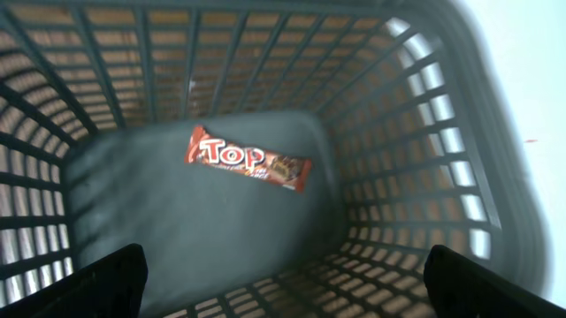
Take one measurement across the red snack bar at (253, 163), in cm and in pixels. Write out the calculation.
Physical size ≈ 17.6 cm
Endpoints: (189, 143), (305, 179)
Size in the image = sqrt((305 - 189)^2 + (179 - 143)^2) = 121 px
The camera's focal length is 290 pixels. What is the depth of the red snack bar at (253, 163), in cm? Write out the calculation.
Distance = focal length * physical size / size in the image = 290 * 17.6 / 121 = 42.2 cm
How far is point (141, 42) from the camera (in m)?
0.21
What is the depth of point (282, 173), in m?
0.42
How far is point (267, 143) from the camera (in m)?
0.43
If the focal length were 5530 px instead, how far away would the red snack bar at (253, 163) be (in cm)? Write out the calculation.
Distance = focal length * physical size / size in the image = 5530 * 17.6 / 121 = 804.4 cm
